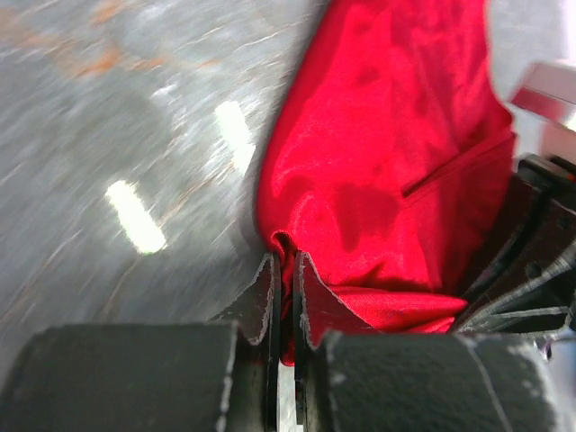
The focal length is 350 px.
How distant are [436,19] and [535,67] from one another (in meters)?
0.087

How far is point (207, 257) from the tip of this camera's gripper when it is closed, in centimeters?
3.4

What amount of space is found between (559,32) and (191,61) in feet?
1.827

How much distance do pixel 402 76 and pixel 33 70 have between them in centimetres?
18.4

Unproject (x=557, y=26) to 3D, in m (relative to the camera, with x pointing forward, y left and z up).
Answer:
(0.461, -0.349, 0.252)

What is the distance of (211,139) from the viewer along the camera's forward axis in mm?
134

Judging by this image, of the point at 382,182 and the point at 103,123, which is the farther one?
the point at 382,182

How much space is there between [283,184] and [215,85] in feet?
0.159

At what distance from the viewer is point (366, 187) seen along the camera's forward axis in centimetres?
19.2

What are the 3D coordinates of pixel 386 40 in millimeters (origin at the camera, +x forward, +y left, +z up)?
(199, -53, 100)

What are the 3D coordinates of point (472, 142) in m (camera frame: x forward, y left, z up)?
(0.243, -0.124, 0.052)

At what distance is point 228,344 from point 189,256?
0.333 feet

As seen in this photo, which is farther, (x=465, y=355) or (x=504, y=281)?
(x=504, y=281)

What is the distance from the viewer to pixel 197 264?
132 millimetres

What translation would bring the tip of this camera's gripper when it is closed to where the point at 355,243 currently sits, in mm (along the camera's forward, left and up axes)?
(30, -33, 5)

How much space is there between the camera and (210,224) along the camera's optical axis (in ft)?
0.443

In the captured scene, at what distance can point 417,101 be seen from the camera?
0.718 ft

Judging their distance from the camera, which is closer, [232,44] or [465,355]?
[465,355]

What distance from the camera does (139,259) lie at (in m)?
0.118

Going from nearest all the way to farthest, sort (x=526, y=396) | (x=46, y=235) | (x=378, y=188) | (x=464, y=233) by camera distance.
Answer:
(x=526, y=396), (x=46, y=235), (x=378, y=188), (x=464, y=233)

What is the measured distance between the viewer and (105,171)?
110 millimetres

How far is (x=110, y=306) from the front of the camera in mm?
113

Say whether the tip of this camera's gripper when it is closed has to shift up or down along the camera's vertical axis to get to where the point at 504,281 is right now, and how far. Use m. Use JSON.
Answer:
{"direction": "down", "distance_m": 0.019}

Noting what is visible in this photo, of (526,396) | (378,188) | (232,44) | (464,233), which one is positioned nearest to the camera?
(526,396)

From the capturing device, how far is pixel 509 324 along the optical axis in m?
0.220

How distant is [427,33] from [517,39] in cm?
20.9

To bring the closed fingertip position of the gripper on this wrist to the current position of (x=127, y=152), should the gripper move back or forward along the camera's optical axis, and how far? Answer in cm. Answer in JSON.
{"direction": "back", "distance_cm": 3.5}
